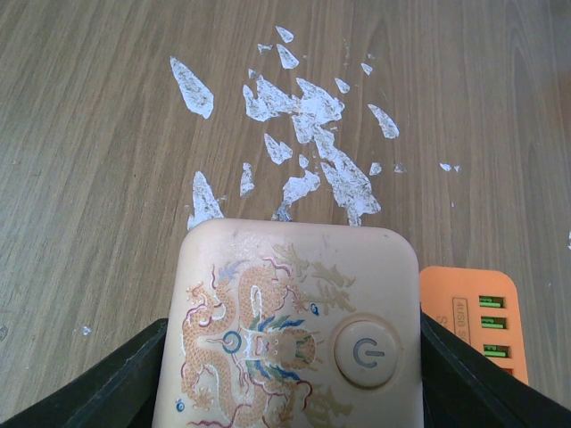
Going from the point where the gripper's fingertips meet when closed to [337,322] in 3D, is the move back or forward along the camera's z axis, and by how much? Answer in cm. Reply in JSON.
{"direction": "back", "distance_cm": 2.4}

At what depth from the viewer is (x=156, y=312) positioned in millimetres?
146

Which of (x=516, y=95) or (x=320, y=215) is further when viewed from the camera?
(x=516, y=95)

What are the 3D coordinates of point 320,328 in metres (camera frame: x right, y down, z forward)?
(0.007, 0.023, 0.071)

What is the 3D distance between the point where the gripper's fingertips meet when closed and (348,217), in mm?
108

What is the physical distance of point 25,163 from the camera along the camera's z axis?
5.60 inches

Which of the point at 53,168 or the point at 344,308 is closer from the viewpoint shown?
the point at 344,308

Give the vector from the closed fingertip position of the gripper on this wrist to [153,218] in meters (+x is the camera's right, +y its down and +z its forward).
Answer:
(-0.060, -0.032, 0.060)

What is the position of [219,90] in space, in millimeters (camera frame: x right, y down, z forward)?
(-36, -66, 185)

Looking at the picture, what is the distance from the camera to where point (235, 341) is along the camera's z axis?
2.79 inches

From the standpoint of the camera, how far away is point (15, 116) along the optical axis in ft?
0.478

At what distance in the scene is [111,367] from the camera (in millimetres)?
64

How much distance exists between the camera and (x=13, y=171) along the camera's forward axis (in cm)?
14.0

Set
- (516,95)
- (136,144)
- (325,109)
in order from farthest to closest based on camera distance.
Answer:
1. (516,95)
2. (325,109)
3. (136,144)

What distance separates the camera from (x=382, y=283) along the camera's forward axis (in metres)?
0.074

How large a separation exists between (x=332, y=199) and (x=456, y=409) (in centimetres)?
13.7

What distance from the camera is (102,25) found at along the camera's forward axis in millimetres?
170

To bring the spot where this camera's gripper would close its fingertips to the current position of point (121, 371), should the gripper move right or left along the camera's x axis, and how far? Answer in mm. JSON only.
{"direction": "left", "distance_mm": 31}

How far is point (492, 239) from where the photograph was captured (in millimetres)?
231

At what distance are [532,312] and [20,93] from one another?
1.014 ft

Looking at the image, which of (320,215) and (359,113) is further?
(359,113)

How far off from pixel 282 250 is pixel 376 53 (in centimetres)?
20.9

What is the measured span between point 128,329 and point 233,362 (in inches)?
3.70

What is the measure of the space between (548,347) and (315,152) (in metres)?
0.197

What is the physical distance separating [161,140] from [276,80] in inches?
2.99

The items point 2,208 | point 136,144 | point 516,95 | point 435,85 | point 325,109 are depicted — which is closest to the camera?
point 2,208

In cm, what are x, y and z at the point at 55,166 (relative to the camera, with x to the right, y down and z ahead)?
(-9.8, -2.1, 14.6)
